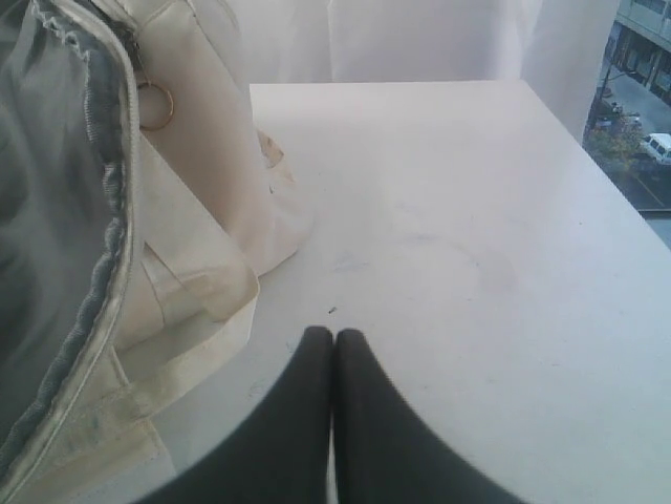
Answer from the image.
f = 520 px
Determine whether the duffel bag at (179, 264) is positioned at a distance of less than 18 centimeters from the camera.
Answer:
No.
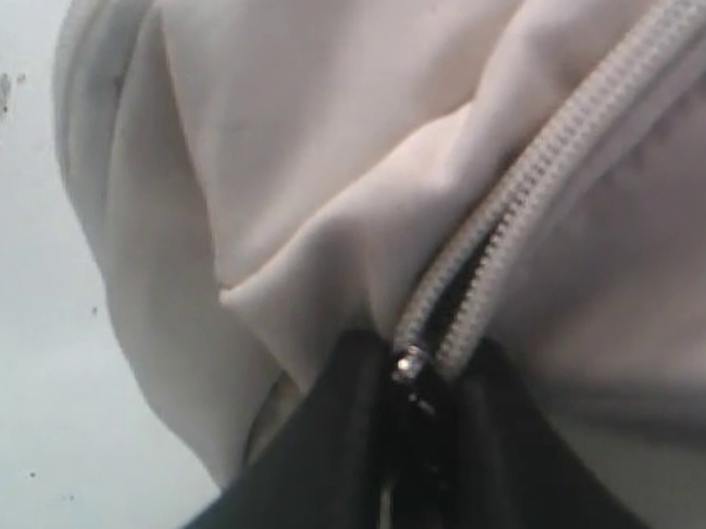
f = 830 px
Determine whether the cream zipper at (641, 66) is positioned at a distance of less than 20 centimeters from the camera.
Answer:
Yes.
